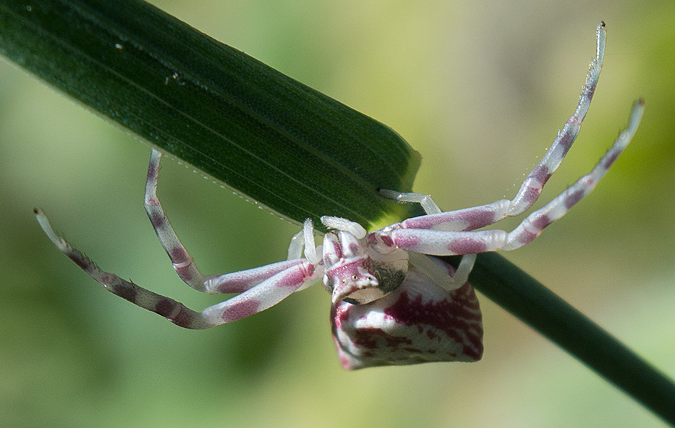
In camera coordinates, the white and purple spider at [378, 264] has a depth of 3.1 centimetres.
